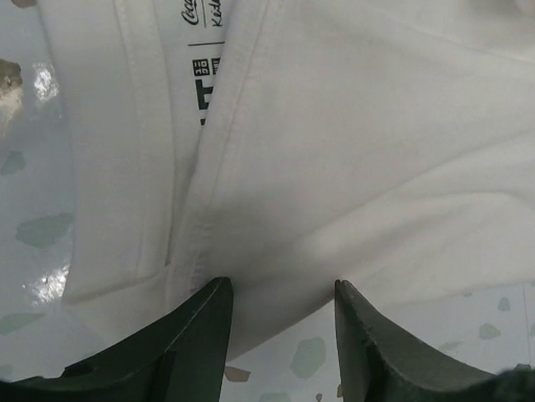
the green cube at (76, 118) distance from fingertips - not in view
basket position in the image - no basket in view
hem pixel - (282, 285)
